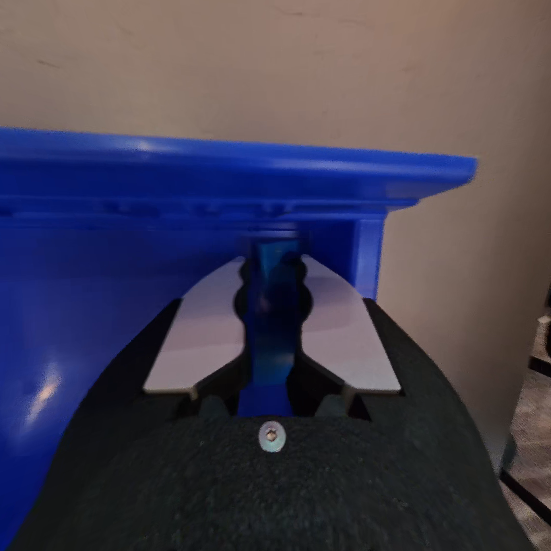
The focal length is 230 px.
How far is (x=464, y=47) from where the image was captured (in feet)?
0.490

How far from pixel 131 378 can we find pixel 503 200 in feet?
0.837

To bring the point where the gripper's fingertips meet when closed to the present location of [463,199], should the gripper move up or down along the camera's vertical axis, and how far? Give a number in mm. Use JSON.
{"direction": "up", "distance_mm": 46}

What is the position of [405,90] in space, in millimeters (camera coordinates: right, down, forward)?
(83, -118, 148)

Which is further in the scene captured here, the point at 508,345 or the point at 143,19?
the point at 508,345

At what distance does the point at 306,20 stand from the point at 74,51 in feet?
0.406

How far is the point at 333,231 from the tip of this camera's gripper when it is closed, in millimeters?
40

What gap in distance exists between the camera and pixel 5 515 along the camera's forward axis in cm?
14.5

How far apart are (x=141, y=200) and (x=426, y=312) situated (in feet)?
0.662

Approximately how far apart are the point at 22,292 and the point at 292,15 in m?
0.214

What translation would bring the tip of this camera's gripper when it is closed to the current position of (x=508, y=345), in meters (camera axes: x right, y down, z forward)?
(0.206, 0.071, 0.060)

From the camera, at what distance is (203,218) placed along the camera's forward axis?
0.094 meters

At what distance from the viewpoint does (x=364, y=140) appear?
14.9 centimetres

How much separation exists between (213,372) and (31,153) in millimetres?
59

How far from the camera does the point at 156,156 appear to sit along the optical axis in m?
0.041

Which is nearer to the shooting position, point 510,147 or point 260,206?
point 260,206

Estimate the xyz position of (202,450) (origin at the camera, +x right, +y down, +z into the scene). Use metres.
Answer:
(-0.015, 0.035, 0.047)

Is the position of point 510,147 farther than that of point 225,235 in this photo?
Yes

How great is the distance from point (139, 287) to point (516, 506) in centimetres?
221.7

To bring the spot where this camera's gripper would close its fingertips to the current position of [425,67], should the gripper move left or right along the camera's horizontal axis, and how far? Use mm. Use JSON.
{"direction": "right", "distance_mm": 97}

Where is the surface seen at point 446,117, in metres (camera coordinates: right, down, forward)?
(0.115, -0.106, 0.156)

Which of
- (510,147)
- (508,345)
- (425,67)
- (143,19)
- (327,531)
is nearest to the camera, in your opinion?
(327,531)

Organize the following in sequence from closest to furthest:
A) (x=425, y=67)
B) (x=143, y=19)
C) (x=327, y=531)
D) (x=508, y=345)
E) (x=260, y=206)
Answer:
(x=327, y=531), (x=260, y=206), (x=143, y=19), (x=425, y=67), (x=508, y=345)

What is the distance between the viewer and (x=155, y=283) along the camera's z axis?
13.9 cm

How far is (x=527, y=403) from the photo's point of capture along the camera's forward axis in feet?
3.771

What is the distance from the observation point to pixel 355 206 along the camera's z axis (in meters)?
0.082

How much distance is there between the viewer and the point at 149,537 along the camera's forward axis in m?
0.037
